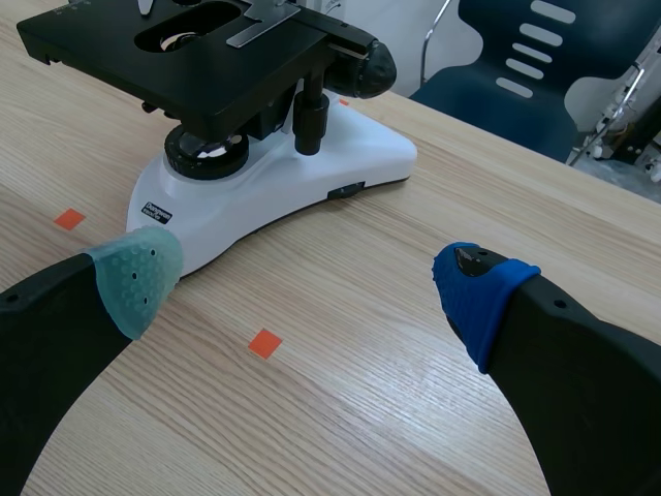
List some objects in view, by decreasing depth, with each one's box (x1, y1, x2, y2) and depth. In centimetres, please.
dark blue plastic chair: [411, 0, 661, 162]; 106.3 cm
orange square sticker: [55, 209, 86, 230]; 36.1 cm
orange square sticker: [249, 330, 282, 360]; 31.4 cm

